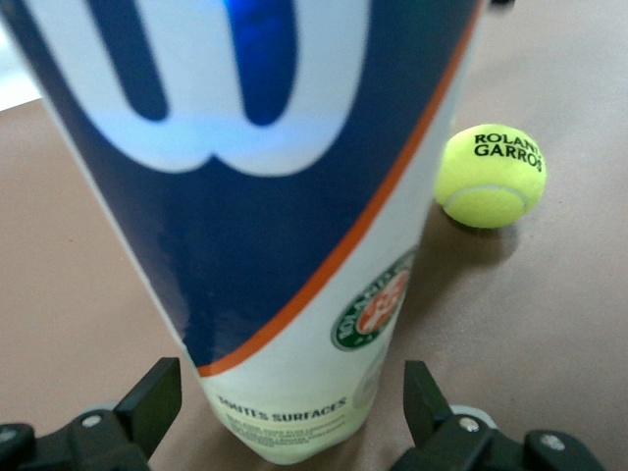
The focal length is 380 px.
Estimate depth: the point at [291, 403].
Approx. 0.12 meters.
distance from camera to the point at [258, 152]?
Approx. 0.06 meters.
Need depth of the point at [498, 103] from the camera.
Approx. 0.38 meters.
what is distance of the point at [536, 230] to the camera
Approx. 0.26 meters.
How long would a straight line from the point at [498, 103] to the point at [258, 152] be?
Approx. 0.39 meters.
